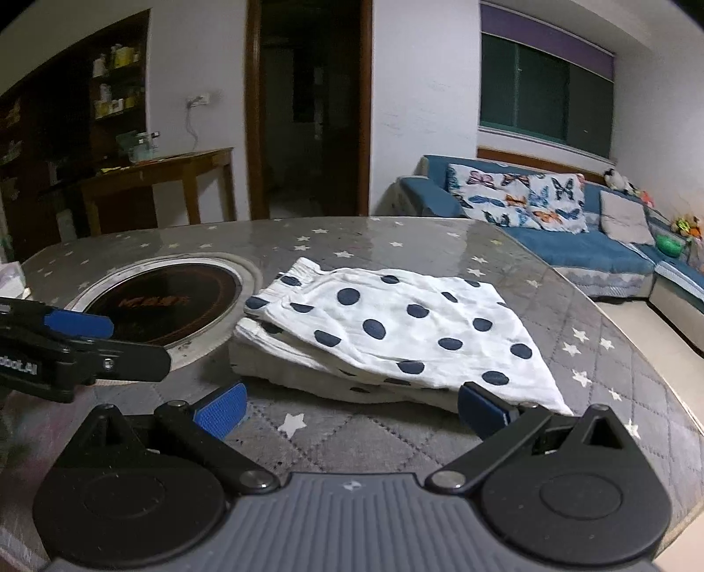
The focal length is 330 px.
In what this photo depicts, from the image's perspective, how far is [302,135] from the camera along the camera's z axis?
12.113ft

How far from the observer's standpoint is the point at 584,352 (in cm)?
28.1

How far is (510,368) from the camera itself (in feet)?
0.74

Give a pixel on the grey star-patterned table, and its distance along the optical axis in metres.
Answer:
(440, 232), 0.600 metres

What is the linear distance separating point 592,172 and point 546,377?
10.549ft

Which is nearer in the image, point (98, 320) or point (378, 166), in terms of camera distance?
point (98, 320)

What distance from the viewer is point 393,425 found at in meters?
0.22

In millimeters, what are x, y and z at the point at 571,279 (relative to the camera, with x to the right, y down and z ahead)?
(1277, -142, 1579)

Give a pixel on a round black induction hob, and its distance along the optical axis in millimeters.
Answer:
(167, 299), 377 millimeters

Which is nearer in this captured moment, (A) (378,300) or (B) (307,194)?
(A) (378,300)

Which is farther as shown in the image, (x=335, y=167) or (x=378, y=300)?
(x=335, y=167)

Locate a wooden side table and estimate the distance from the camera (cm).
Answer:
[191, 192], 144.5 cm

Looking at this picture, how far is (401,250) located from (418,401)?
1.068ft

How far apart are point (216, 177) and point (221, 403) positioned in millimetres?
2401

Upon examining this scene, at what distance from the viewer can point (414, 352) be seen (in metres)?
0.24

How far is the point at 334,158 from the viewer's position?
260.4 cm

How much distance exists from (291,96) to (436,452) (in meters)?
4.43

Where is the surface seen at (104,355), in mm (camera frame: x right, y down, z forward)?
(-112, 23, 116)

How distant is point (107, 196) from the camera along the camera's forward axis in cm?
206.1

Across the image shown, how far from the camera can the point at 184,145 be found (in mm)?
1969
